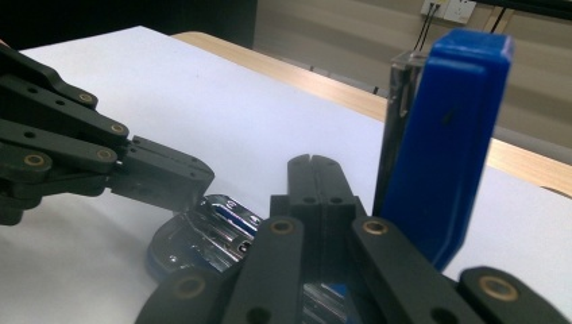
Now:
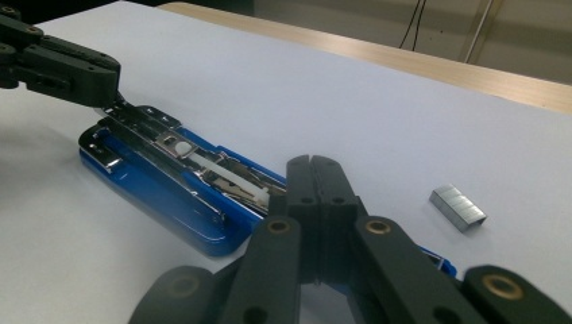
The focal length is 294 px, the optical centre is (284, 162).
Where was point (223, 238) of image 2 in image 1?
out of view
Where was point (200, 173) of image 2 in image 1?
out of view
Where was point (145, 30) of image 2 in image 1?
[177, 70]
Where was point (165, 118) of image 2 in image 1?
[249, 214]
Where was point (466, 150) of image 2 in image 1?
out of view
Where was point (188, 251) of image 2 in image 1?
out of view
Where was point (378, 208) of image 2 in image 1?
out of view
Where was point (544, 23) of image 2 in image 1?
[523, 84]
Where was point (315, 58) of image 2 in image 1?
[375, 131]
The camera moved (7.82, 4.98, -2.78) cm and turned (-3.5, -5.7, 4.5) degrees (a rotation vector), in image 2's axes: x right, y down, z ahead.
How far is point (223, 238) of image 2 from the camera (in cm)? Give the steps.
In image 1: out of view, so can't triangulate
Depth ≈ 13.4 cm
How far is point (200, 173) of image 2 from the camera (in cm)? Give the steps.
In image 1: out of view, so can't triangulate
Depth ≈ 13.5 cm
